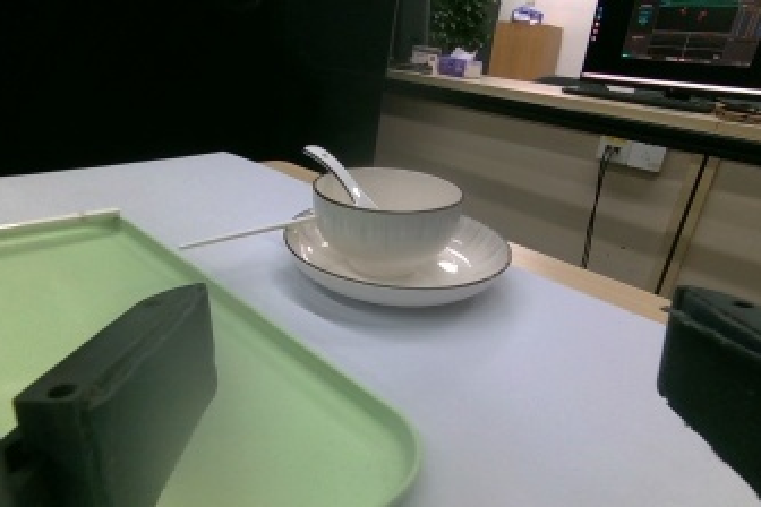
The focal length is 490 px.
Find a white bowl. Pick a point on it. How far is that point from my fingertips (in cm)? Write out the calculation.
Where the fingertips would meet: at (430, 299), depth ≈ 11.2 cm
White bowl: at (386, 238), depth ≈ 33.6 cm
Forward = object depth − fingertip depth = 33.6 − 11.2 = 22.4 cm
Right of the fingertips ≈ -1.2 cm
Down from the fingertips ≈ -2.8 cm
Distance = √(forward² + right² + down²) = √(22.4² + (-1.2)² + (-2.8)²) = 22.6 cm
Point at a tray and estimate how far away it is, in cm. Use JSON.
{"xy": [297, 469], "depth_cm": 21.4}
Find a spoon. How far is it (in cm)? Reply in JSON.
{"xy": [320, 155], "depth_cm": 39.8}
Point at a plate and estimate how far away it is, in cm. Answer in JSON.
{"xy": [474, 259], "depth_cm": 40.6}
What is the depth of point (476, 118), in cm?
169.5
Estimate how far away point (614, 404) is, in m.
0.281
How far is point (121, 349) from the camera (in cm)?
6.7
